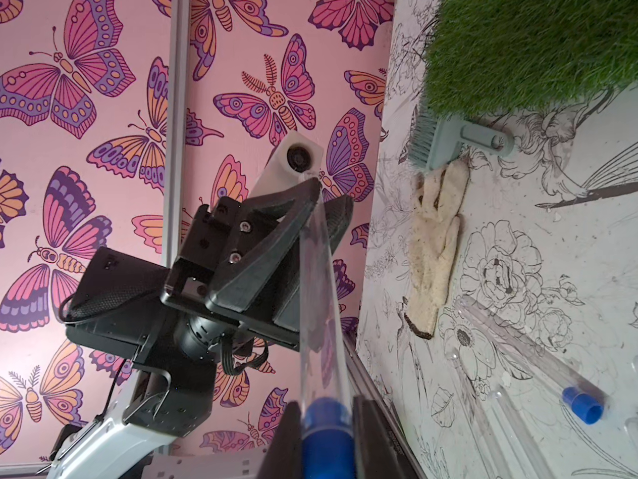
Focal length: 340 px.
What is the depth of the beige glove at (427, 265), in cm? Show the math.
Physical size ≈ 20.5 cm
Opposite edges: (416, 333), (445, 166)
Size in the image = √((445 - 416)² + (333 - 166)²) = 169 px
Distance = focal length × physical size / size in the image = 340 × 20.5 / 169 = 41.2 cm
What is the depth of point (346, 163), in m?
0.748
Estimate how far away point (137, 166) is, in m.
0.667
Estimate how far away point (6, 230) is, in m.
0.640
